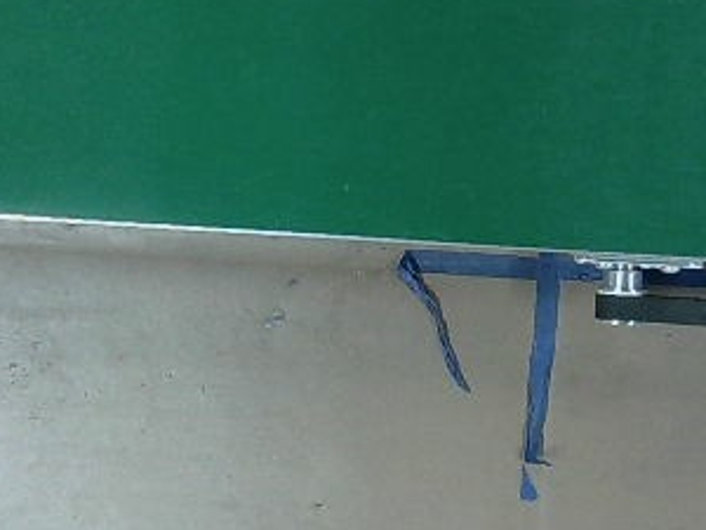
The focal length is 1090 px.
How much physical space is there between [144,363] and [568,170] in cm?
20.6

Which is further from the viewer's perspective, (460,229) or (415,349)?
(415,349)

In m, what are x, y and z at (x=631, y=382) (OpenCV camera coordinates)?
(0.122, 0.051, 0.468)

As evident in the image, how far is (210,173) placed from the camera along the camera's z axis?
0.406 m

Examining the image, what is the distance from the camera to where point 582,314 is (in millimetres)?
469

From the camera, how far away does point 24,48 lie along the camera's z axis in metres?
0.411

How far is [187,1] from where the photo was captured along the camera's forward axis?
0.407 m

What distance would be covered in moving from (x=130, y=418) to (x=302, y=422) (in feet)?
0.249

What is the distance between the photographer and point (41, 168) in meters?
0.410

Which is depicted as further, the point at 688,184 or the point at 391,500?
the point at 391,500

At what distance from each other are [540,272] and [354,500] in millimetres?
130

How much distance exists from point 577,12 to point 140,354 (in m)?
0.236

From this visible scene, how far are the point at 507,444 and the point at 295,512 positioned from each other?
0.323 feet

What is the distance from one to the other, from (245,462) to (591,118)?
21.3 cm

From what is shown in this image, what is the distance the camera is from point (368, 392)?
1.565 feet

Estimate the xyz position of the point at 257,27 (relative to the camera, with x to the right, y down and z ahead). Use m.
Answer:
(-0.035, -0.087, 0.406)

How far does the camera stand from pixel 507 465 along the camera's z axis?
47.3cm

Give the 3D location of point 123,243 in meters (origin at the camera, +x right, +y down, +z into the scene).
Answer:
(-0.100, -0.009, 0.483)

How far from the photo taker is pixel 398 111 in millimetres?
402

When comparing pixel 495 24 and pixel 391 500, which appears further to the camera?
pixel 391 500

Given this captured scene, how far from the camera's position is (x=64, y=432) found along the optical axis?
1.597 feet
